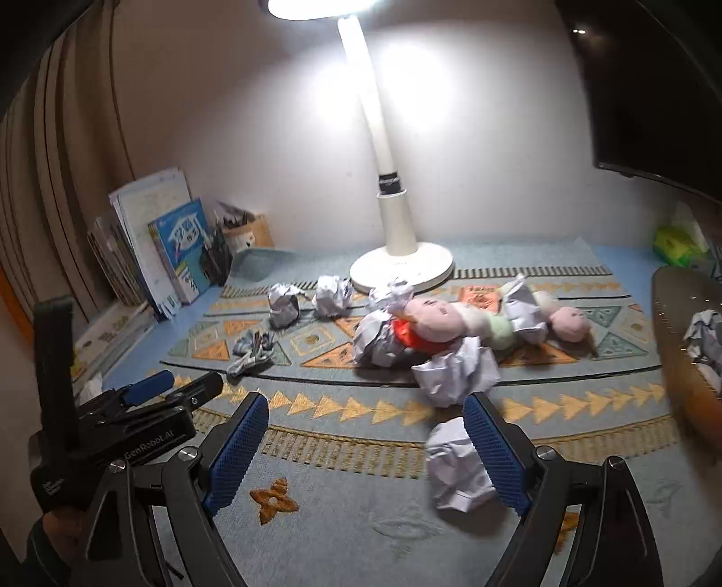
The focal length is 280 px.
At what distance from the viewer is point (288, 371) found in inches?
11.19

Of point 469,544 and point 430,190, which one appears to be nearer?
point 469,544

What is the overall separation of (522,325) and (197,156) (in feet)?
2.231

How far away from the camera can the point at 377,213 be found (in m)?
0.462

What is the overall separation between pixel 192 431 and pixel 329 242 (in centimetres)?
45.2

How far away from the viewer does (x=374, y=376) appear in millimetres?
253

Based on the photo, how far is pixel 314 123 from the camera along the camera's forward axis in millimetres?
387

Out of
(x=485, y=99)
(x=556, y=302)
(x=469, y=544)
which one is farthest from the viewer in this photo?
(x=485, y=99)

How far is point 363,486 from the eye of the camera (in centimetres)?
16.8

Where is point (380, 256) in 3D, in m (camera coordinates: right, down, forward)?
(0.026, -0.102, 0.436)

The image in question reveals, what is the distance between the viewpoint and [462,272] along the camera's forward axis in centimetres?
37.4

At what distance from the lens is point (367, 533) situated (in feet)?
0.453

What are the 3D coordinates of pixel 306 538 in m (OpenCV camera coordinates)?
(-0.038, 0.143, 0.139)

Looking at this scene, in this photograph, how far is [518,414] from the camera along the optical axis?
0.182 m

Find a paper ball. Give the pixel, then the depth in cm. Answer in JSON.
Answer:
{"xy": [455, 469], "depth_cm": 13.6}

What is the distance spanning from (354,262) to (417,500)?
15.60 inches

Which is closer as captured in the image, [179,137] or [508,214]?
[508,214]

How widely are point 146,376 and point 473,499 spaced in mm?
456
